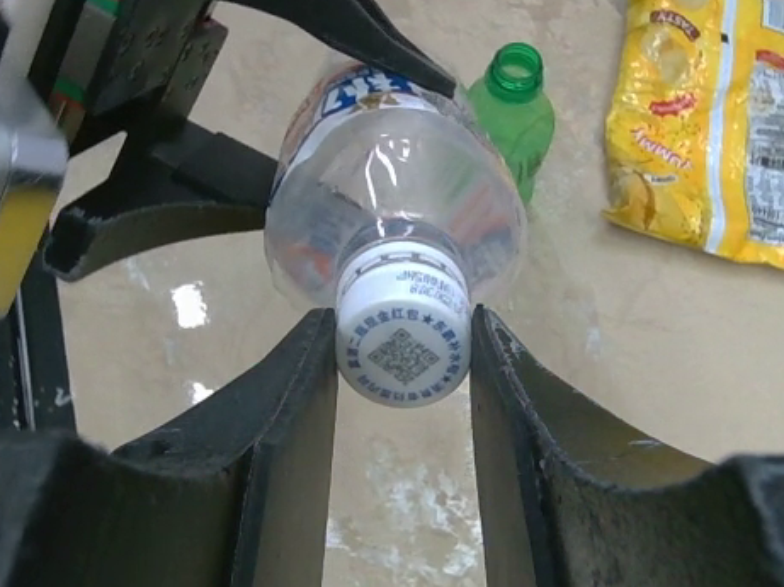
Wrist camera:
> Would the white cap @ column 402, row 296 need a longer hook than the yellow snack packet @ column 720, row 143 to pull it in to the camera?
no
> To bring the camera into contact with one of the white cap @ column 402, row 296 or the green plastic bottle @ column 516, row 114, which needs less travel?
the white cap
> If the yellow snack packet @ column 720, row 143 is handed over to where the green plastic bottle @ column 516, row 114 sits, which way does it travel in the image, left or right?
left
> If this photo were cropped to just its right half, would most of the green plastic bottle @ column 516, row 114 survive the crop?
yes
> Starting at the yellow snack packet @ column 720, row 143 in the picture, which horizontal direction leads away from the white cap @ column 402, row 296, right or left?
right
